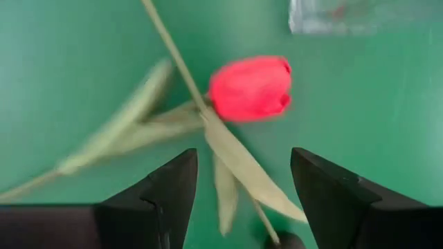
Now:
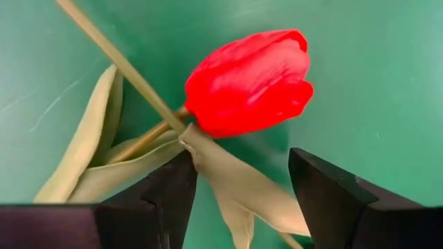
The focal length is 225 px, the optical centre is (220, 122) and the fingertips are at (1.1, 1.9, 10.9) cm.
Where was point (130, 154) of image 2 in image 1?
[165, 118]
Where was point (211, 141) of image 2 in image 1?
[220, 121]
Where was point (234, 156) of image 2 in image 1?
[234, 136]
